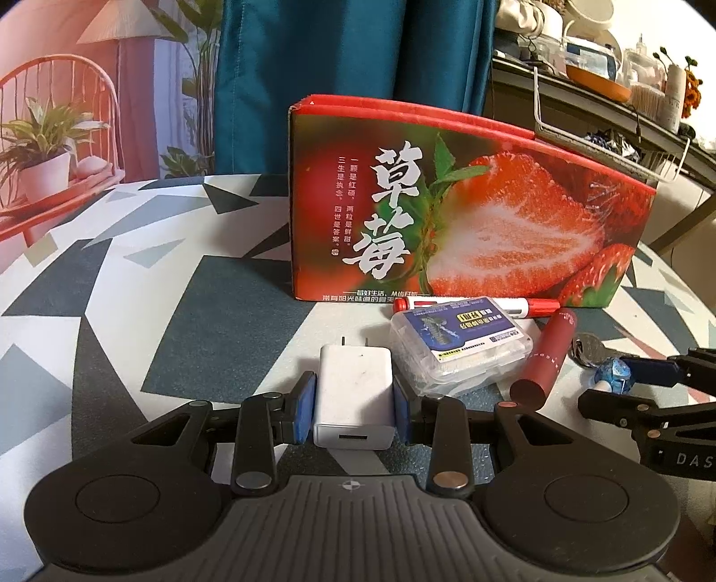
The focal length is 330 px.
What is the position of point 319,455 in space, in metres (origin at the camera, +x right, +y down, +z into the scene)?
(-0.014, 0.068, 0.137)

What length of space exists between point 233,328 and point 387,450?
0.392 ft

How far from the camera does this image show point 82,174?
553mm

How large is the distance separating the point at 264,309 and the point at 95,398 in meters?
0.125

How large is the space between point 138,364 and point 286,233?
0.618 feet

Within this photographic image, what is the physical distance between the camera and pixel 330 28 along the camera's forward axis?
0.323 meters

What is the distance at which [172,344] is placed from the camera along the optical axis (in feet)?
0.597

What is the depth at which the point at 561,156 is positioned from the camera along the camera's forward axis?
172 mm

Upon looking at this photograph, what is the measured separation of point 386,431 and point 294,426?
45 mm

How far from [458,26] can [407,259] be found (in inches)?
16.18

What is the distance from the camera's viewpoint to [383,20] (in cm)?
32.2

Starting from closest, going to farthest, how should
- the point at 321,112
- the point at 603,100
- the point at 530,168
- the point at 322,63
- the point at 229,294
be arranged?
the point at 321,112 → the point at 530,168 → the point at 229,294 → the point at 322,63 → the point at 603,100

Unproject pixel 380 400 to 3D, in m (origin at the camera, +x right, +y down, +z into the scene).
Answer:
(0.012, 0.041, 0.135)

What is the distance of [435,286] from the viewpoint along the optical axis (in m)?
0.226

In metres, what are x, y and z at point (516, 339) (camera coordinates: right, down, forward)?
(0.096, 0.022, 0.178)

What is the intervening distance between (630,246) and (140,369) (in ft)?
1.258

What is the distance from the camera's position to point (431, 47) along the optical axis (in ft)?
1.219

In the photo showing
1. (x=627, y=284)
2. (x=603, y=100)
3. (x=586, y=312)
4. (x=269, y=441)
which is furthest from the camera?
(x=603, y=100)

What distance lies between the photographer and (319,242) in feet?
0.660

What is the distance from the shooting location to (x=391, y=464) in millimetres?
136

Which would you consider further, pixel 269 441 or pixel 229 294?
pixel 229 294

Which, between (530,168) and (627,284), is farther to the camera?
(627,284)
